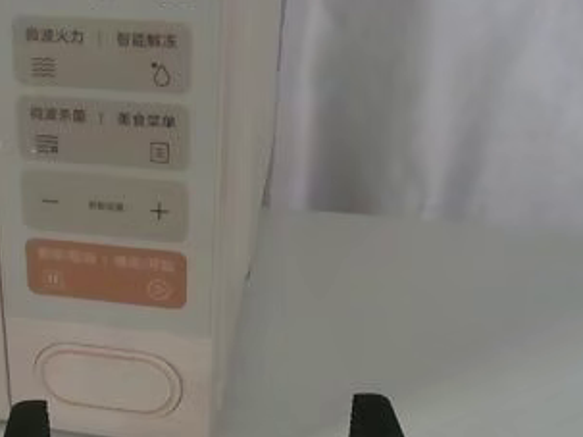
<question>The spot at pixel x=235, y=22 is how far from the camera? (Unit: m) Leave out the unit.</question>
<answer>0.235</answer>
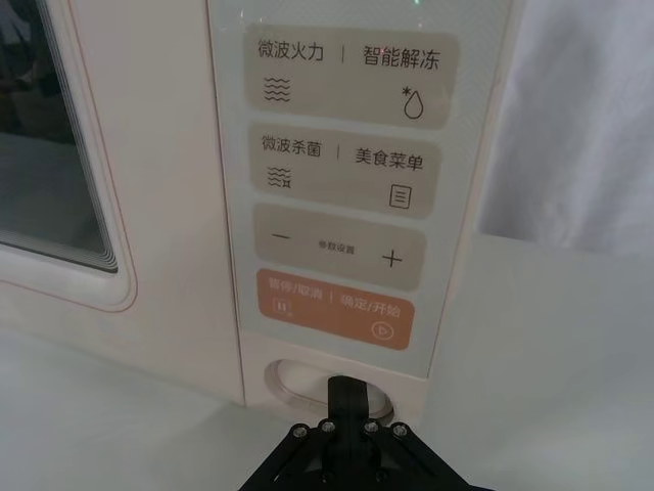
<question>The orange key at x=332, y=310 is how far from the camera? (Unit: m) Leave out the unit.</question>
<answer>0.148</answer>
